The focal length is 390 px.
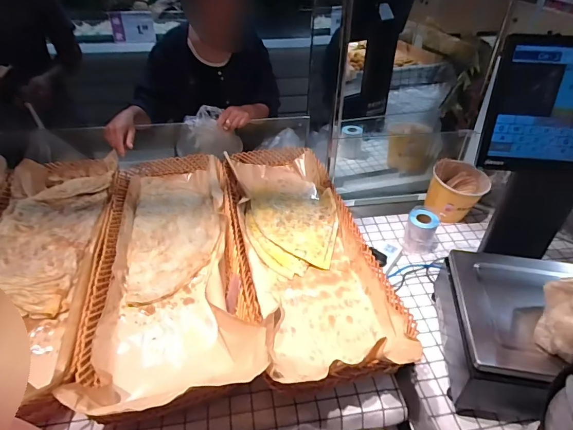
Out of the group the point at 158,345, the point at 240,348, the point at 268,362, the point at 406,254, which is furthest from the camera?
the point at 406,254

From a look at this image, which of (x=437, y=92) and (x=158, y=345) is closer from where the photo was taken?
(x=158, y=345)

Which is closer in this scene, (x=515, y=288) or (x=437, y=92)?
(x=515, y=288)

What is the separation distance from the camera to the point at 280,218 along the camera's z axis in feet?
3.471

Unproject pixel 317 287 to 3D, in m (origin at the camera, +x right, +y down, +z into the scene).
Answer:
(0.073, 0.169, 0.902)

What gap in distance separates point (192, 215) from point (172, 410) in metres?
0.502

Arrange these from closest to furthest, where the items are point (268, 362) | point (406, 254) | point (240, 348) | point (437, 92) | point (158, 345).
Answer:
point (268, 362), point (240, 348), point (158, 345), point (406, 254), point (437, 92)

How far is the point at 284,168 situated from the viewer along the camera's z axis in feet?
4.104

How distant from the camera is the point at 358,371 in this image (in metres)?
0.676

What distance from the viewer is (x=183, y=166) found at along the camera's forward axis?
1149 mm

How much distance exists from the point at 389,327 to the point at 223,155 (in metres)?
0.677

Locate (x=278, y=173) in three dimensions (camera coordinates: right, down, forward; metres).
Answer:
(-0.026, -0.133, 1.240)

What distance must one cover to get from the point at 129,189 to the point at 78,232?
171mm

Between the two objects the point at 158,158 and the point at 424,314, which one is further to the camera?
the point at 158,158

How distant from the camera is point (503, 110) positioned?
69.3cm

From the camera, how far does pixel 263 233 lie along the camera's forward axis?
1.020 meters

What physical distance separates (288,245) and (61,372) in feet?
1.753

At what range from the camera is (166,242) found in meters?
0.986

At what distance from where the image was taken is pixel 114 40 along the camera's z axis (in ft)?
6.480

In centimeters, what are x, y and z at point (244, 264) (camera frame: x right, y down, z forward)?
(-9.6, 11.2, 87.1)

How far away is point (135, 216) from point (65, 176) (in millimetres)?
221

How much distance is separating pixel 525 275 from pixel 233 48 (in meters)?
1.021

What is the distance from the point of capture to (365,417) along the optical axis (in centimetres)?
71.7
